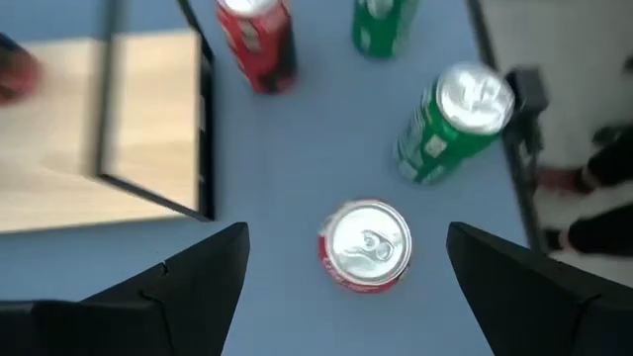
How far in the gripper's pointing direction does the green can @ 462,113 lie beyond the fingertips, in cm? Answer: 13.4 centimeters ahead.
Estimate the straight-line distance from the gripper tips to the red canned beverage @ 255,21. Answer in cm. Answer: Close to 21.8 centimeters.
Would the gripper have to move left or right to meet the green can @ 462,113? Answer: Looks like right.
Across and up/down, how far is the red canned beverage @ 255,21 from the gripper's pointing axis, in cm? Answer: The gripper should go 6.2 centimeters left and 8.9 centimeters up.
